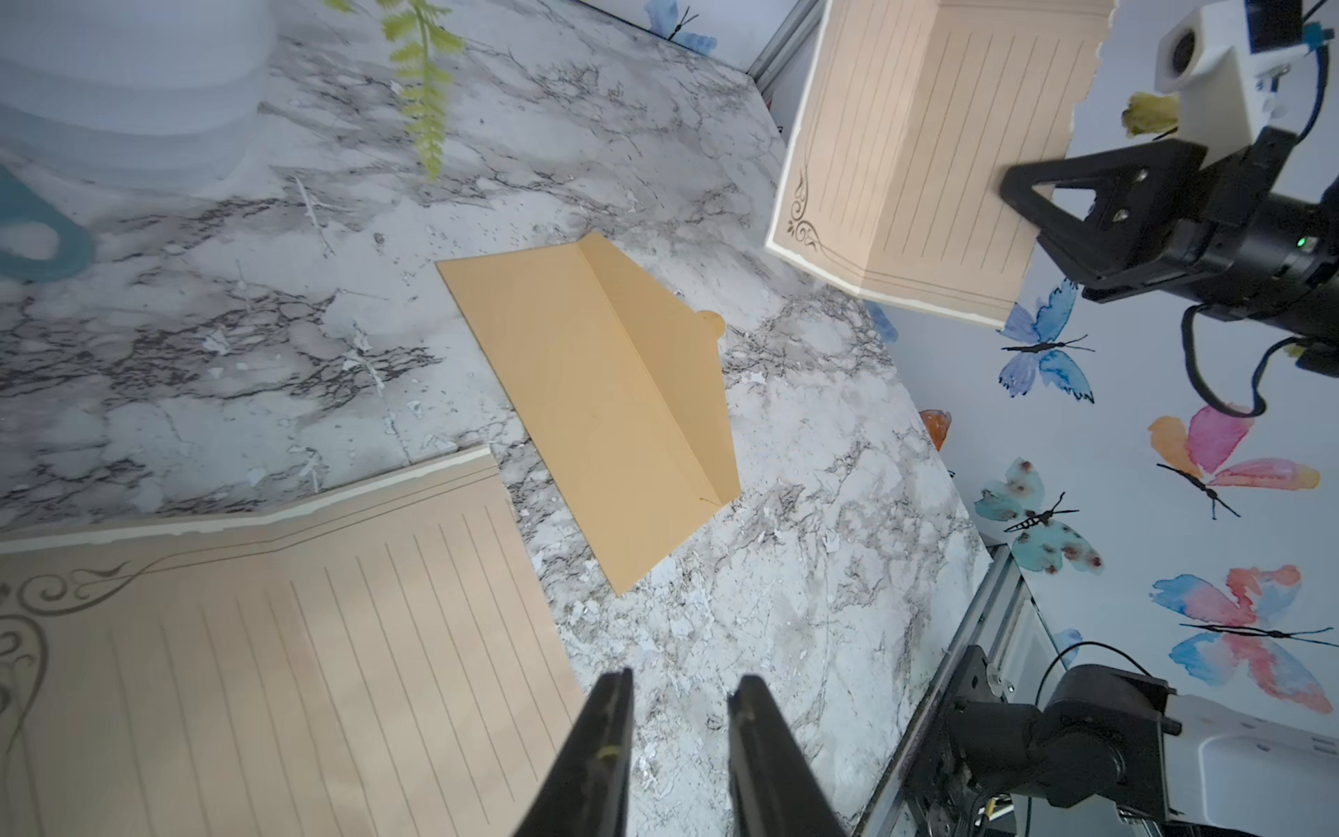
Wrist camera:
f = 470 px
Tell me the width of the paper at (602, 353) in the real world. In centimetres, please. Reply in plain English.
That'd be about 15.1 centimeters.
please estimate depth for the paper at (602, 353)
In centimetres, please. Reply in plain English.
I'd estimate 34.2 centimeters.
